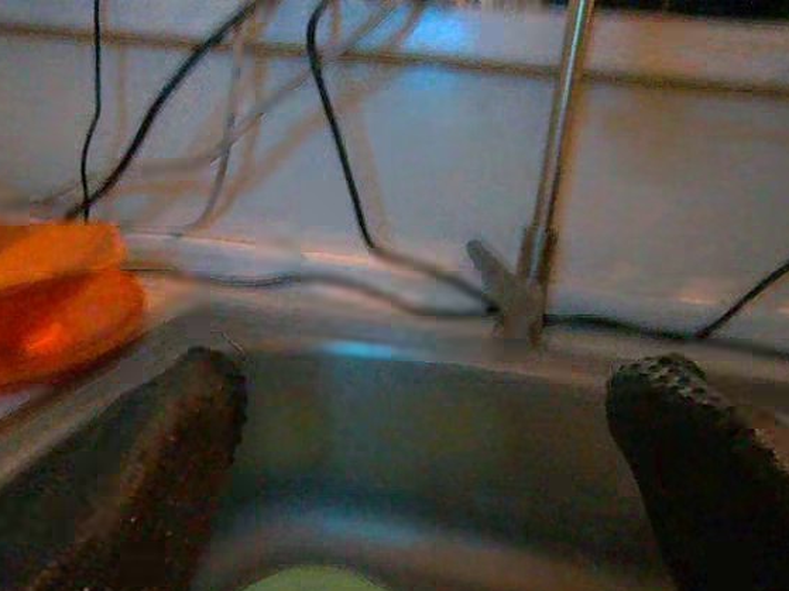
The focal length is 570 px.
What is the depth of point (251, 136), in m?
0.458
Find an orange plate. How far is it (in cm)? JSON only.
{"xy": [82, 316], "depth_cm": 37.7}
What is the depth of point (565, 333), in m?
0.469
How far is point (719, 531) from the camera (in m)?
0.072
